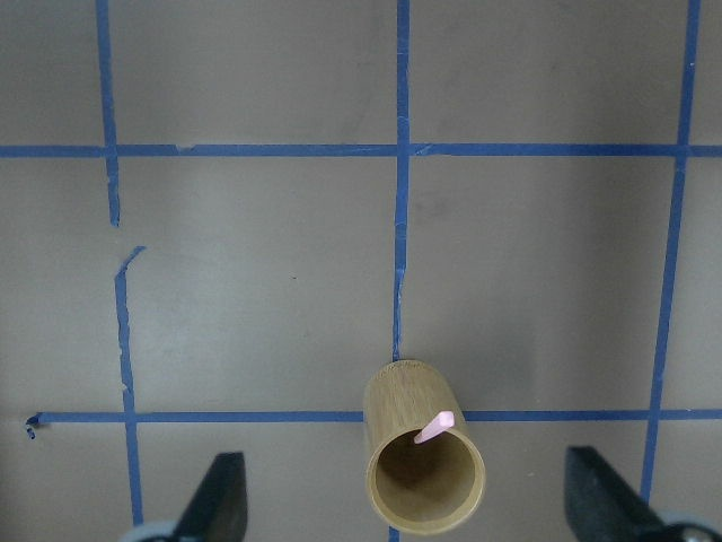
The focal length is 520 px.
How far must the end effector travel sideways and vertically to aim directly at the bamboo cylinder? No need to be exact.
Roughly 3 centimetres to the right and 14 centimetres down.
How far away does the bamboo cylinder sit from the point where this was shot? No need to be exact.
Somewhere near 40 centimetres.
